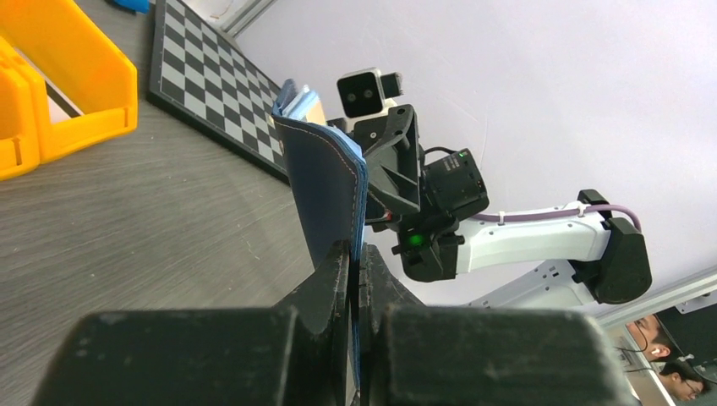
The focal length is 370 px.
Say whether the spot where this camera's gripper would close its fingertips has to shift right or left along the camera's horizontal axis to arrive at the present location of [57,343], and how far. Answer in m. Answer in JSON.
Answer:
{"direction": "left", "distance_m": 0.213}

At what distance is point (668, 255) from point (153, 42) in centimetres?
103.7

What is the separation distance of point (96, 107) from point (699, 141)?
98.5 cm

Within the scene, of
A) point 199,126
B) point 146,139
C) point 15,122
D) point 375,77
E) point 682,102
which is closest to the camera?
point 15,122

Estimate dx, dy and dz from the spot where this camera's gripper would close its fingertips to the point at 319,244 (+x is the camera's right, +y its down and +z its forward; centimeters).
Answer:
(-1.5, 0.1, 2.1)

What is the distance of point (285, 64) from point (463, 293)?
0.689 m

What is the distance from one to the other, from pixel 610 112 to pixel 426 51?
0.390 metres

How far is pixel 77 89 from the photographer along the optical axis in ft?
1.205

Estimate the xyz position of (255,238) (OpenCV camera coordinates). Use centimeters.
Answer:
(-14.6, 5.0, 51.7)

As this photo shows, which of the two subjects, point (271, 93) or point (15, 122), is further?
point (271, 93)

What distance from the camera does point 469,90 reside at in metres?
0.776

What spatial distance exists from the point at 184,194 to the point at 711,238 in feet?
3.161

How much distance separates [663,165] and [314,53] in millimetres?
767

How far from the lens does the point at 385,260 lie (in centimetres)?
89.2

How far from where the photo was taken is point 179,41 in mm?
583

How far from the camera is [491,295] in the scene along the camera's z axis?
1.849 ft

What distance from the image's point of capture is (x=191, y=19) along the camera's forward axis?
66.0cm

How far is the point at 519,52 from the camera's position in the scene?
74.2 cm

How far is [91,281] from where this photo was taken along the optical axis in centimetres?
30.1

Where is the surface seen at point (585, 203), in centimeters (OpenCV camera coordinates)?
(28.5, -0.1, 45.5)

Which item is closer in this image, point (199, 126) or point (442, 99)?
point (199, 126)

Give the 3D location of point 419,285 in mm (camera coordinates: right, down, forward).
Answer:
(151, 201, 901)

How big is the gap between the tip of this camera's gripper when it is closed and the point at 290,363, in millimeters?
113

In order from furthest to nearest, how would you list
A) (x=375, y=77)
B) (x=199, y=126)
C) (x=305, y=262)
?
1. (x=305, y=262)
2. (x=199, y=126)
3. (x=375, y=77)

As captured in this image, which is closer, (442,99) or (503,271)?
(442,99)

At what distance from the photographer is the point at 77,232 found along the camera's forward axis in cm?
31.1

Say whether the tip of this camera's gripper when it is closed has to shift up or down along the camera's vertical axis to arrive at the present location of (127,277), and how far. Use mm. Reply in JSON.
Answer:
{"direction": "down", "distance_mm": 48}
